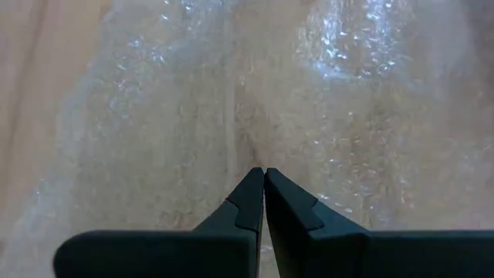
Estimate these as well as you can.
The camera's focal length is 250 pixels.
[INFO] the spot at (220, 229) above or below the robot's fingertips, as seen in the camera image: Below.
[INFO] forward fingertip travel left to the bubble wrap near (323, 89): 7 centimeters.
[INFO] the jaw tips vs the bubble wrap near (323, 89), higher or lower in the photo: Lower.
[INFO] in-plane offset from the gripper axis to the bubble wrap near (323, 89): Right by 4 centimeters, up by 3 centimeters.
